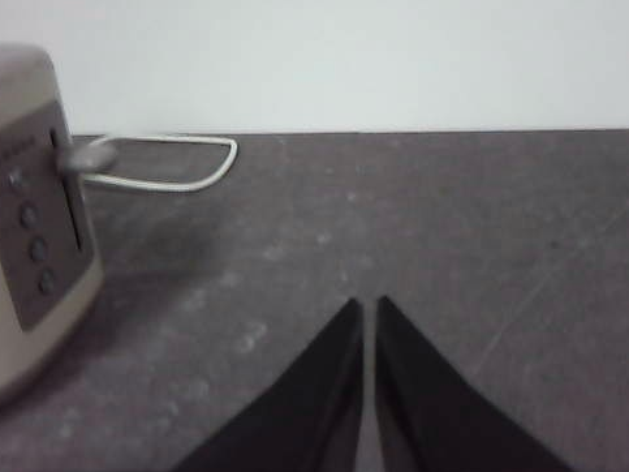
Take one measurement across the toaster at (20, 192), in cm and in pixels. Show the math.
Real span ≈ 18.9 cm
Endpoints: (20, 44), (20, 389)
Apparent span = 389 - 44 = 345 px
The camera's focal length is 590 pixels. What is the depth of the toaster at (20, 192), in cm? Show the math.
Distance from the camera = focal length · real span / apparent span = 590 · 18.9 / 345 = 32.3 cm
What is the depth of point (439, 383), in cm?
8.5
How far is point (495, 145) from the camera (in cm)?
69.7
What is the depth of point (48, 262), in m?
0.332
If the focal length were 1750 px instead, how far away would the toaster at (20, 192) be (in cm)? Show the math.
Distance from the camera = focal length · real span / apparent span = 1750 · 18.9 / 345 = 95.9 cm
